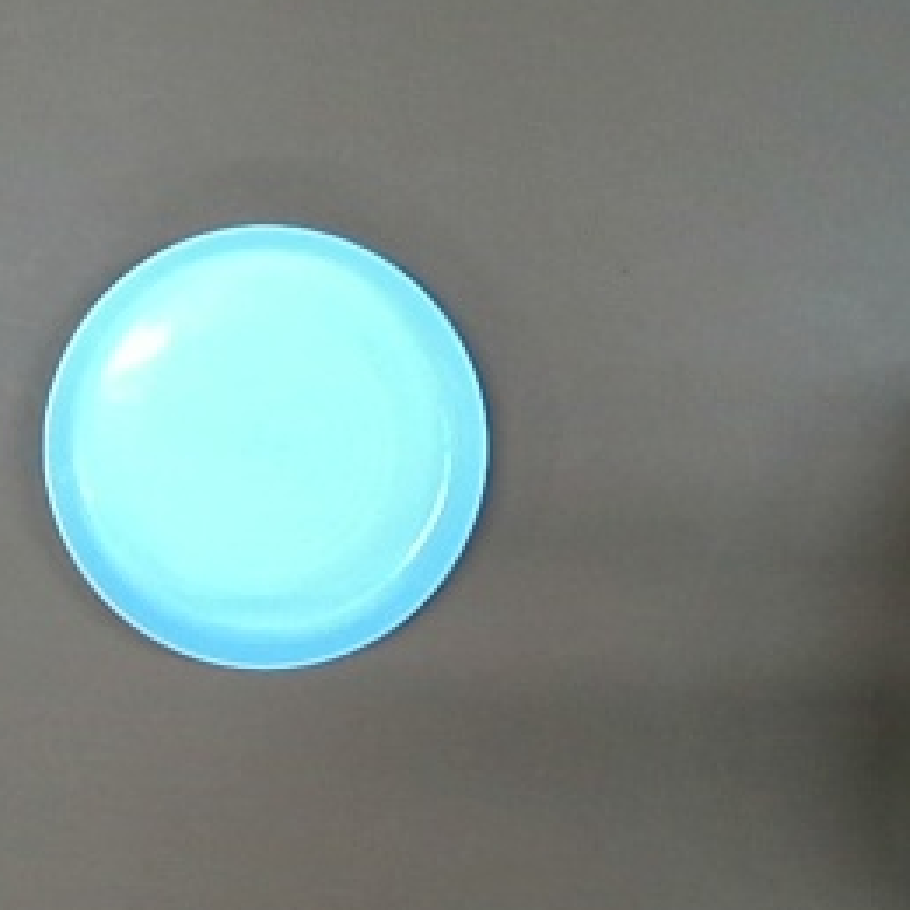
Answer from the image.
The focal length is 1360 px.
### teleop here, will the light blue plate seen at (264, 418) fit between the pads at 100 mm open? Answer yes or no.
no

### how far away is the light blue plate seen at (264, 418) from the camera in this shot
Its depth is about 581 mm.

